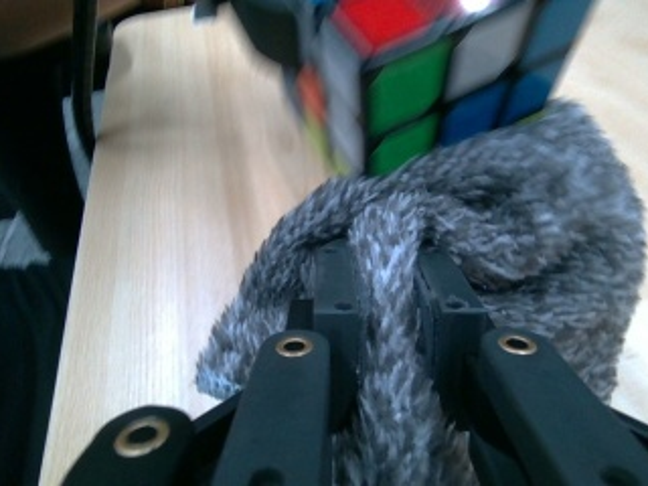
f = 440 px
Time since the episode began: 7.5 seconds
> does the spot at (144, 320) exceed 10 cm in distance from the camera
yes
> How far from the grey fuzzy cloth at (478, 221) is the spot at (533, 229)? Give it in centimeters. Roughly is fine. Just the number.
1
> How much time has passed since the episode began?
7.5 seconds have passed since the episode began.
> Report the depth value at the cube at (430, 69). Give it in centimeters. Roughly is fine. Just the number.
10
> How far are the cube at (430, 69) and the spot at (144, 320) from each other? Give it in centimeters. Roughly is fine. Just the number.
17
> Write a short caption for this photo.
Robot gripper at work on a tabletop
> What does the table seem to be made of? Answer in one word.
Wood
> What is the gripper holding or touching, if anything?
A grey fuzzy cloth
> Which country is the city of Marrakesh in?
Marrakesh is in Morocco.
